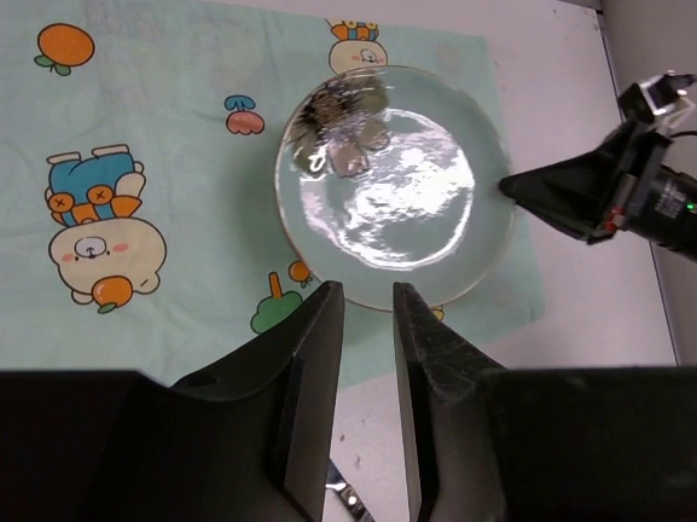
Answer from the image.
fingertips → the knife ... 0.322 m
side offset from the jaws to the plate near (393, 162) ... 0.014 m right
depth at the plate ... 0.383 m
